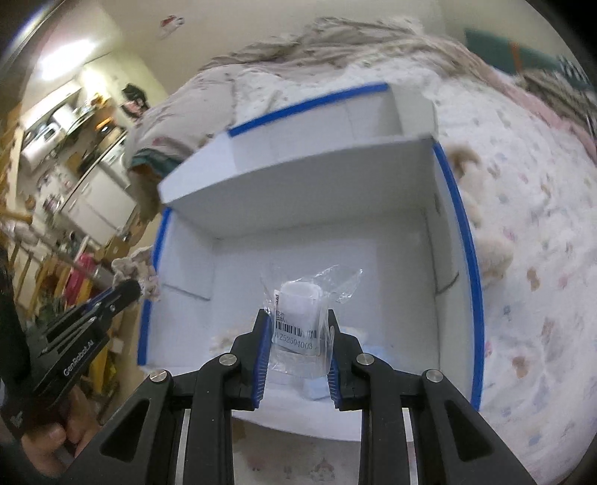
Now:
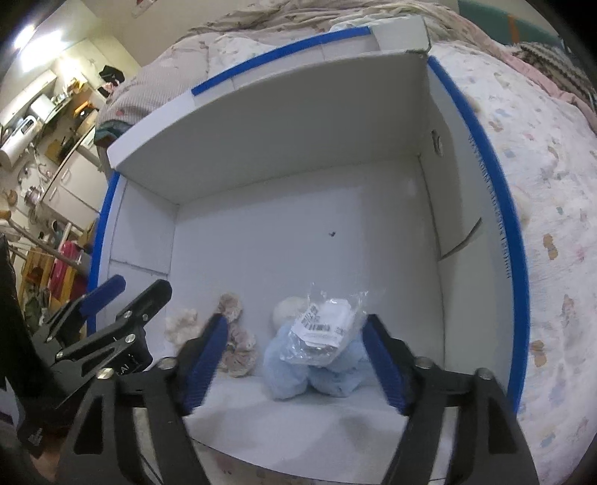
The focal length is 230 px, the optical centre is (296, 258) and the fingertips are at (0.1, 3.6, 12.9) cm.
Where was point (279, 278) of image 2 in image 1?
[305, 307]
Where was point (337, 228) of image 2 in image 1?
[355, 269]
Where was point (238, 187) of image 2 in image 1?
[273, 230]
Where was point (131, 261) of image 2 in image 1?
[180, 286]
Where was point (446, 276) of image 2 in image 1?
[441, 308]
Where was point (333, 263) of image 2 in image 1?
[350, 296]
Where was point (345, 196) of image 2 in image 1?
[363, 243]
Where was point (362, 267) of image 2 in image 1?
[374, 300]
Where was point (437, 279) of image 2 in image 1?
[434, 311]
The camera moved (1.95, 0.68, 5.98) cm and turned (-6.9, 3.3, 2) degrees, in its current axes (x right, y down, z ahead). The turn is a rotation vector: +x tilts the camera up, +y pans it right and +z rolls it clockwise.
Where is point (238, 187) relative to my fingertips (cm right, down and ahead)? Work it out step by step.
Match in image 1: (273, 230)
Lens distortion: too large to triangulate
Depth by eye ≈ 26.7 cm
Right of the camera ≈ -7.2 cm
Down from the camera ≈ -8.7 cm
Offset = (right, down, depth) - fingertips = (-7.2, -8.7, 26.7) - (0.1, 3.6, 12.9) = (-7.3, -12.3, 13.8) cm
Is that point where the fingertips would close? no
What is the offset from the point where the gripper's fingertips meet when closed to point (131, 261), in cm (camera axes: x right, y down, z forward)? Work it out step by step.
Match in image 1: (180, 286)
Lens distortion: too large to triangulate
Depth by eye ≈ 22.5 cm
Right of the camera ≈ -19.9 cm
Down from the camera ≈ 0.3 cm
Offset = (right, down, depth) - fingertips = (-19.9, 0.3, 22.5) - (0.1, 3.6, 12.9) = (-20.0, -3.3, 9.6) cm
Is that point where the fingertips would close? no
